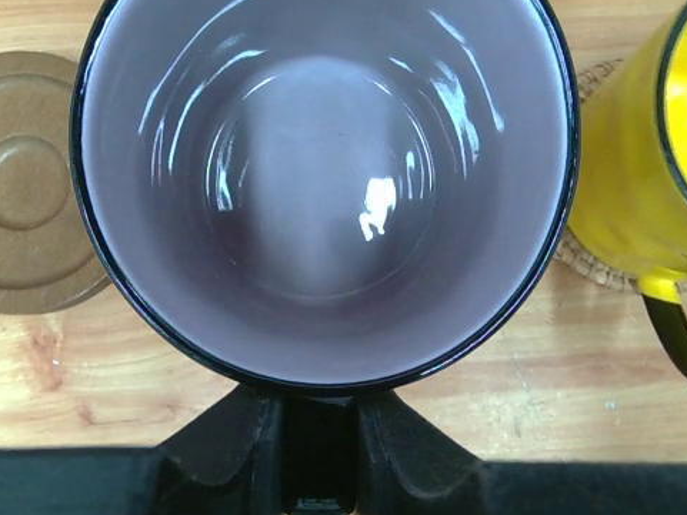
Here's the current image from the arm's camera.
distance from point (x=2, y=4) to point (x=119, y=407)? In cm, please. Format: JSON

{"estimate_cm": 18.3}

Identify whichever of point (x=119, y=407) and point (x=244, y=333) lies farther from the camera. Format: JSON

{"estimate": "point (x=119, y=407)"}

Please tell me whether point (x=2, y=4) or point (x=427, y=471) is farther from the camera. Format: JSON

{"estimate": "point (x=2, y=4)"}

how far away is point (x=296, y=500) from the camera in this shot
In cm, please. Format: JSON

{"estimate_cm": 11.1}

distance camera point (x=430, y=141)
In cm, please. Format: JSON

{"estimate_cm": 13.1}

